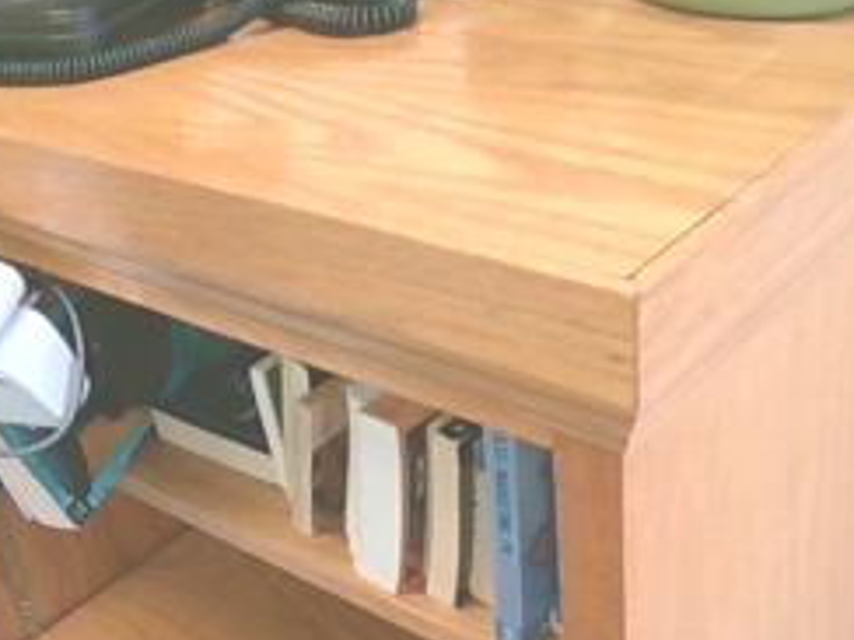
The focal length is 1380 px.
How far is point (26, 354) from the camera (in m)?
0.840
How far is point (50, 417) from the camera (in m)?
0.869
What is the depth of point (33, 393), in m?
0.846
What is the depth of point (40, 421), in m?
0.879
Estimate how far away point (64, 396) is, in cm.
86.3
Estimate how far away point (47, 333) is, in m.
0.852
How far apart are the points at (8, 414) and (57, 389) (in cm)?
5.1
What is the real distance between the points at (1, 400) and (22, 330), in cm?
5.8
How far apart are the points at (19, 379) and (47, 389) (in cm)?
2.1
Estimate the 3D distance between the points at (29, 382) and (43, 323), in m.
0.040
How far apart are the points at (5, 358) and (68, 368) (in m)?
0.046
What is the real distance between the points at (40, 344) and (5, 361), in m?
0.027
